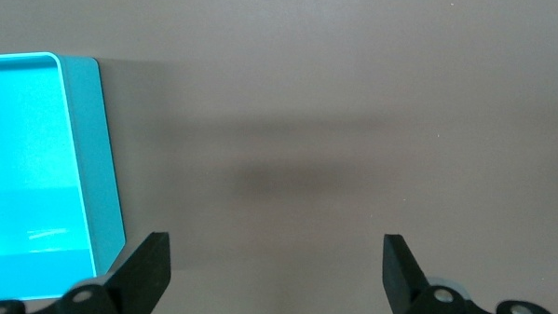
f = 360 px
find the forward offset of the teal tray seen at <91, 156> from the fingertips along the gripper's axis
32.0 cm.
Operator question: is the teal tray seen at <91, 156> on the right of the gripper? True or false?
False.
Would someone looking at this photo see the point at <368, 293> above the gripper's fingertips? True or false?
False.
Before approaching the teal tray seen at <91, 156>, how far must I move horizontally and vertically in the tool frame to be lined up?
Left: 27.4 cm / down: 3.7 cm.
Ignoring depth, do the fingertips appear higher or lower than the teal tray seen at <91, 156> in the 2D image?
Lower.
